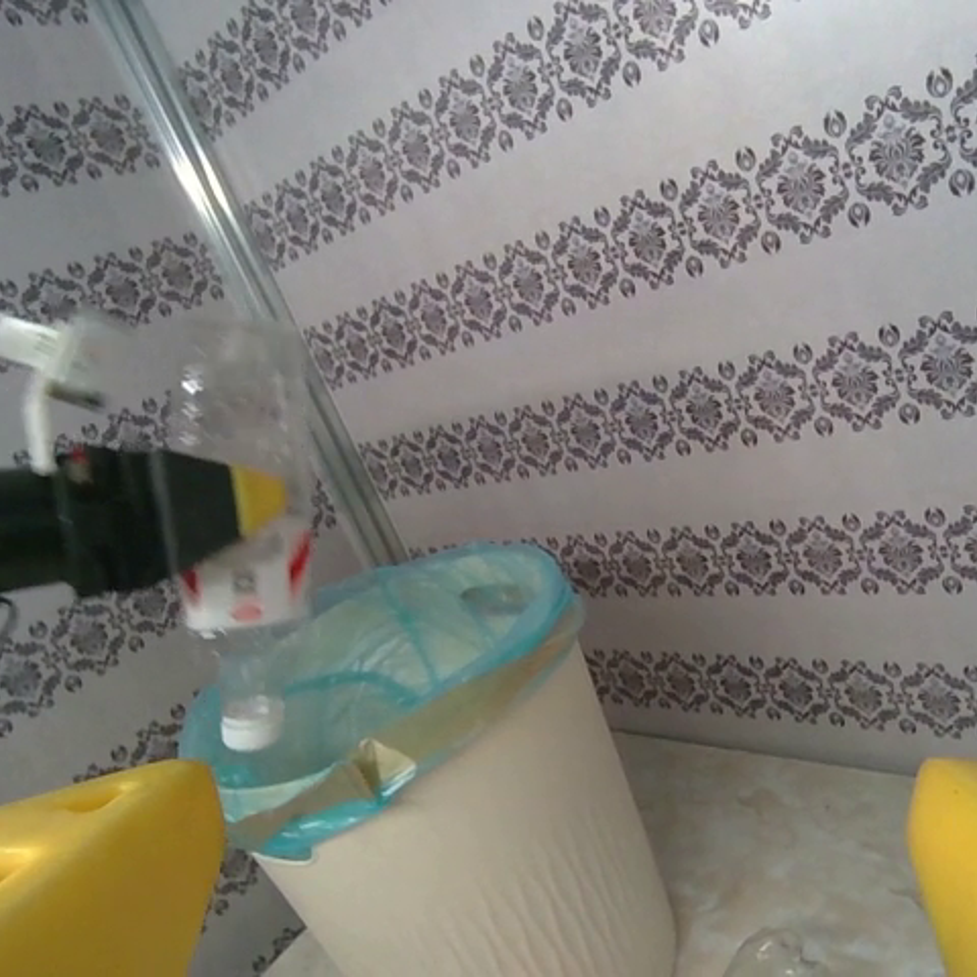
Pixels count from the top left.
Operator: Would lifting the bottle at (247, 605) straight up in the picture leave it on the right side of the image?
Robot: no
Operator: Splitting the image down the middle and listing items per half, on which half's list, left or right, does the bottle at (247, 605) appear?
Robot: left
